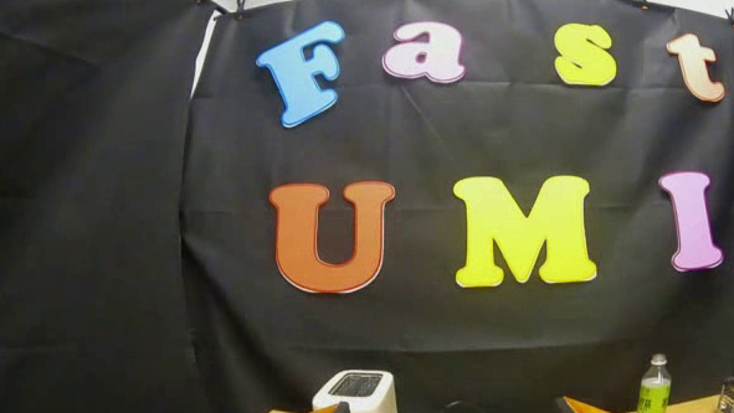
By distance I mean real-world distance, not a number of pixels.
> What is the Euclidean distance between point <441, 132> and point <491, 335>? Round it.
22 in
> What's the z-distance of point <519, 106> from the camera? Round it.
35 in
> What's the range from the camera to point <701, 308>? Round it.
26 in
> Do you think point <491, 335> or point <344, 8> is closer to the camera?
point <491, 335>
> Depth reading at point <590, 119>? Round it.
33 in
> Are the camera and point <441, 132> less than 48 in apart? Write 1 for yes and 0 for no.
1
